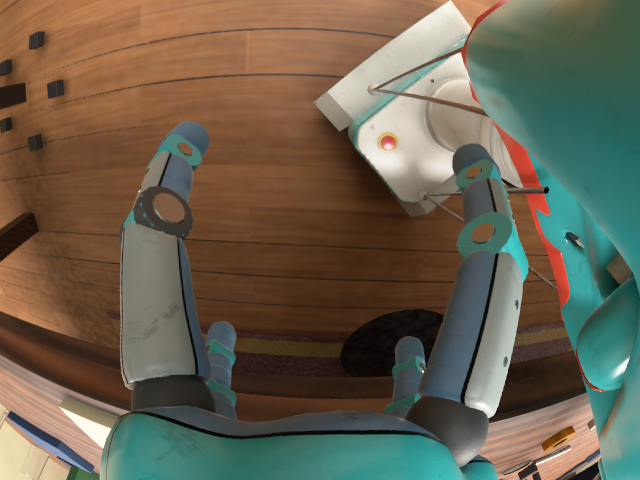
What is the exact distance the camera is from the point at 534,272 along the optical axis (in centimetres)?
36.0

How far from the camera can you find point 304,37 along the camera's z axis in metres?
0.694

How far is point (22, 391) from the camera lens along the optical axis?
0.302 metres

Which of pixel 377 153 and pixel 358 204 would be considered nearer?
pixel 377 153

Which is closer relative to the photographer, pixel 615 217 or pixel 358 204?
pixel 615 217

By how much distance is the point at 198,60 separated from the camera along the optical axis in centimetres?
71.3

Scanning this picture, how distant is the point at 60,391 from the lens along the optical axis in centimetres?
24.7

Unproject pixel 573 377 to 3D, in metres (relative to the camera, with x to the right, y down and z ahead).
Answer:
(0.398, 0.216, 0.305)

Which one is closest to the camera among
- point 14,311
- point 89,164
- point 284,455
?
point 284,455

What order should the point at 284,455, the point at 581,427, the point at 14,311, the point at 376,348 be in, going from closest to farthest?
the point at 284,455 < the point at 581,427 < the point at 376,348 < the point at 14,311

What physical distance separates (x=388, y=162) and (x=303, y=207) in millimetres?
381

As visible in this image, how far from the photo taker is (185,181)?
0.242ft

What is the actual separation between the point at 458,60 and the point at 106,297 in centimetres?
164.7

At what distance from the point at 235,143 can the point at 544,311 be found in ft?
5.422

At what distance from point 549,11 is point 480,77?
7.6cm

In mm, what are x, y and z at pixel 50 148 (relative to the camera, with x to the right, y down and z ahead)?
(-1097, -372, 801)

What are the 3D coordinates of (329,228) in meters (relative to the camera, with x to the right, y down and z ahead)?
(0.032, -0.039, 0.989)

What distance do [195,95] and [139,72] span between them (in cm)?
22.8

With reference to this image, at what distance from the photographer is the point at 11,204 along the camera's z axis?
90.6 centimetres

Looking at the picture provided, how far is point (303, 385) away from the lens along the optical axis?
0.370 meters

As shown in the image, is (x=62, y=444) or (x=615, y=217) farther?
(x=62, y=444)

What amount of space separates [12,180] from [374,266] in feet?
5.739

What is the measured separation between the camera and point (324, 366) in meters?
1.329
